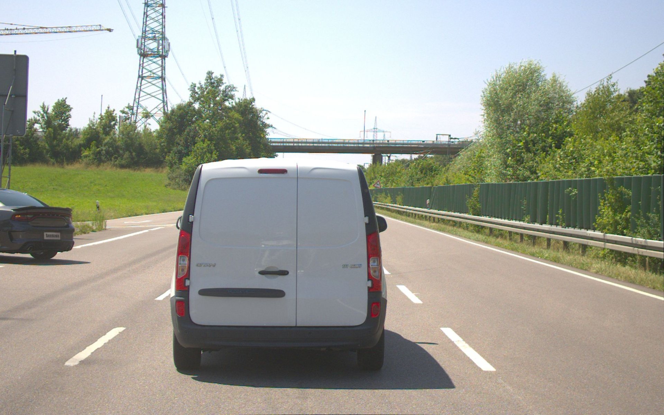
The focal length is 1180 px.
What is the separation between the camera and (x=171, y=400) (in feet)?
27.7

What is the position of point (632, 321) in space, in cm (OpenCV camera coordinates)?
(367, 142, 1436)

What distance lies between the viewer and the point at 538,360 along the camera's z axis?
35.4ft

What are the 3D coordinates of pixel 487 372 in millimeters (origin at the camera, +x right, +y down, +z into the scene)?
(1318, 1407, 9929)

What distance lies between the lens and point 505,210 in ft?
135

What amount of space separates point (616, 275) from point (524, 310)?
782 cm

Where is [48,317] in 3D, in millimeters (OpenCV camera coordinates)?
(-3261, 1322, 13752)

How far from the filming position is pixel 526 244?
33453mm

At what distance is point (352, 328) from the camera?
9.16 m

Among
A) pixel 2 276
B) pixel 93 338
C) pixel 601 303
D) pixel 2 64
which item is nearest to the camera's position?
pixel 93 338

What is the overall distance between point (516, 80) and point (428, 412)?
45316 mm

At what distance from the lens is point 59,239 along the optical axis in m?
23.3

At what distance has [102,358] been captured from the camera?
10.5 m

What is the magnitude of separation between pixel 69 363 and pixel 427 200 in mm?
58096

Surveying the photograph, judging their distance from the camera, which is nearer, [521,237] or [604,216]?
[604,216]

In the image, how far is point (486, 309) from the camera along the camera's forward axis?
15.5m

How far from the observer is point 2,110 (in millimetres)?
36961

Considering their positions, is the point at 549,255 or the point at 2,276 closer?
the point at 2,276

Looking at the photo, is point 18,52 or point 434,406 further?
point 18,52

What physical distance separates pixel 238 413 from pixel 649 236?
15.6 metres

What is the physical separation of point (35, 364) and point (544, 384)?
4287 mm

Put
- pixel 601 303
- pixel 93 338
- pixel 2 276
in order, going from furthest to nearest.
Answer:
pixel 2 276 > pixel 601 303 > pixel 93 338

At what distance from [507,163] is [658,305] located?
35.1 metres
